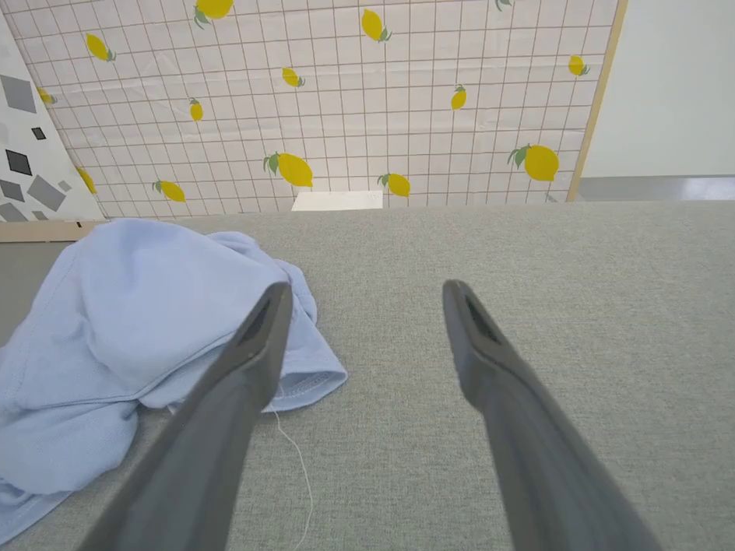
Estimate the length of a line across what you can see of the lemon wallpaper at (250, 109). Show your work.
Real size: about 125.3 cm
Endpoints: (48, 109), (589, 109)
Size in pixels = 589 - 48 = 541 px
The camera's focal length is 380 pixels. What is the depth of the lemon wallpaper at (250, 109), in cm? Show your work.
Distance from the camera = focal length * real size / size in pixels = 380 * 125.3 / 541 = 88.0 cm
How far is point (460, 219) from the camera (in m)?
0.41
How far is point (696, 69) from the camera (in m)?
0.88
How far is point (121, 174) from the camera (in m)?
1.00
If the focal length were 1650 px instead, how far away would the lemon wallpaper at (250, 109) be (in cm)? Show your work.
Distance from the camera = focal length * real size / size in pixels = 1650 * 125.3 / 541 = 382.2 cm
